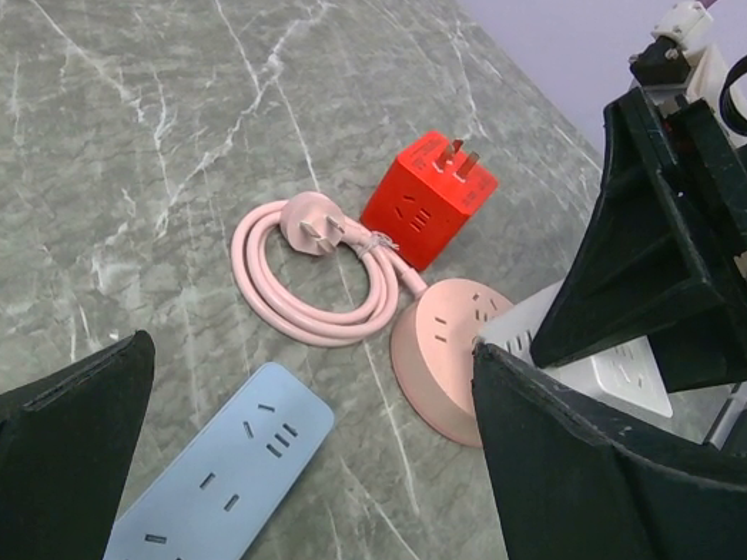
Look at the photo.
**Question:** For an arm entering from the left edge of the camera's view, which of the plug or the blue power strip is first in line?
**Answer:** The blue power strip.

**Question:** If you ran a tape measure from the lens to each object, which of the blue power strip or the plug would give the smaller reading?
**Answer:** The blue power strip.

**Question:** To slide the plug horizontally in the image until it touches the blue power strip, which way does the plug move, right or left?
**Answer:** Left.

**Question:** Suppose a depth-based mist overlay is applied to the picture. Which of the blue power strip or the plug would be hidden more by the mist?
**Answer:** The plug.

